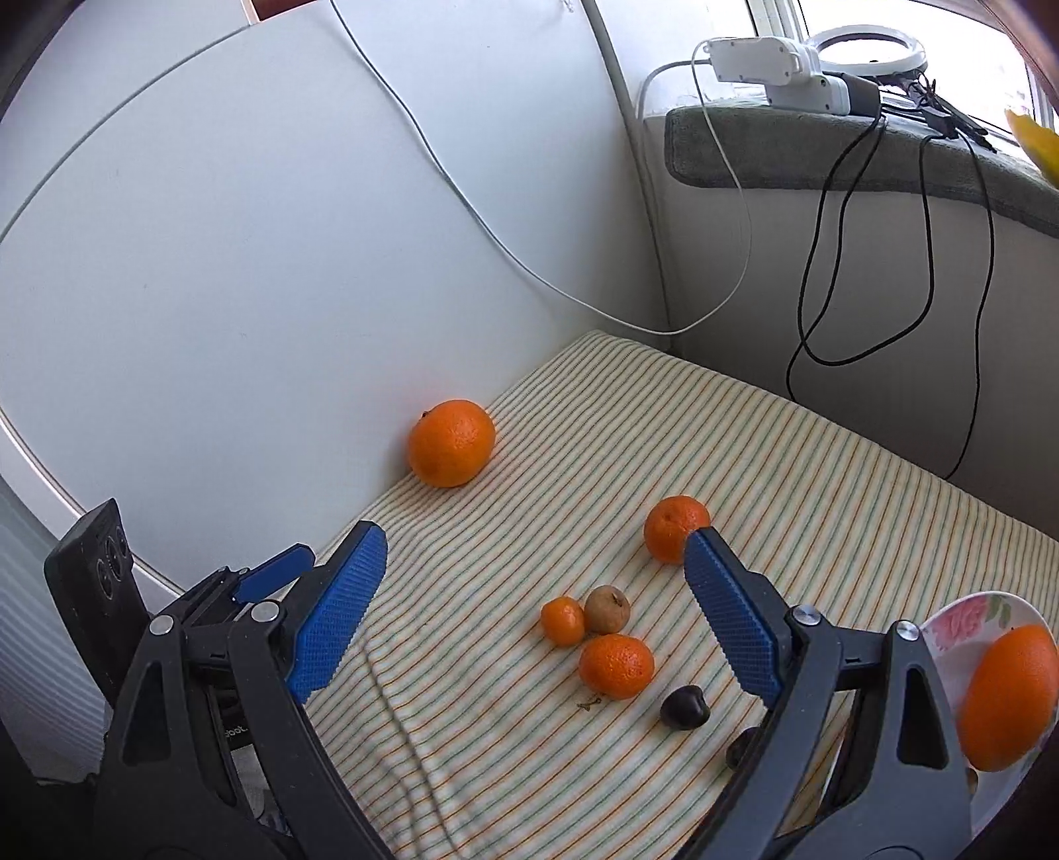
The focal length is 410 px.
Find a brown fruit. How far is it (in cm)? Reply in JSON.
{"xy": [607, 609], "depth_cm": 19.3}
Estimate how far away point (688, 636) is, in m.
0.182
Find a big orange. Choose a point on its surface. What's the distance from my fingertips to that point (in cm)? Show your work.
Where the fingertips would meet: pixel (535, 530), depth ≈ 12.9 cm
Big orange: pixel (452, 442), depth ≈ 28.8 cm
Forward = object depth - fingertip depth = 28.8 - 12.9 = 15.9 cm
Right of the fingertips ≈ -5.8 cm
Down from the fingertips ≈ -1.9 cm
Straight-line distance = √(forward² + right² + down²) = √(15.9² + (-5.8)² + (-1.9)²) = 17.0 cm
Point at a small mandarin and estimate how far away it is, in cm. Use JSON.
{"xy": [563, 620], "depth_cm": 19.6}
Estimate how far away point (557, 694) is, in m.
0.180
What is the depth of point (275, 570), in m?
0.198
